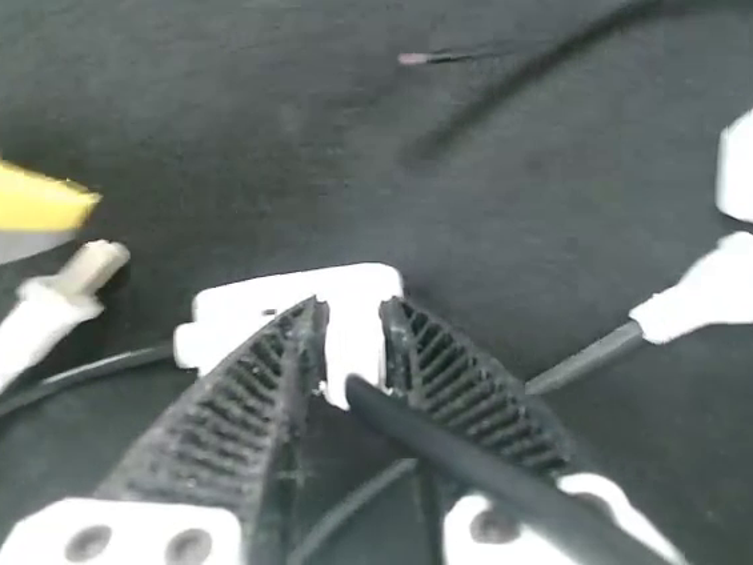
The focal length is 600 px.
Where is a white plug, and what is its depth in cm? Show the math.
Position in the image: (59, 301)
Opposite edges: (20, 286), (61, 337)
Size in pixels = √((61 − 20)² + (337 − 286)²) = 65 px
Actual size ≈ 1.6 cm
Depth = focal length × actual size ÷ size in pixels = 600 × 1.6 ÷ 65 = 14.8 cm
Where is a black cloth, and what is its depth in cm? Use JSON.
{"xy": [201, 72], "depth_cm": 18.3}
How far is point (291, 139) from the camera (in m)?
0.180
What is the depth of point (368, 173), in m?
0.180
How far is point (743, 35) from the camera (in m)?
0.196
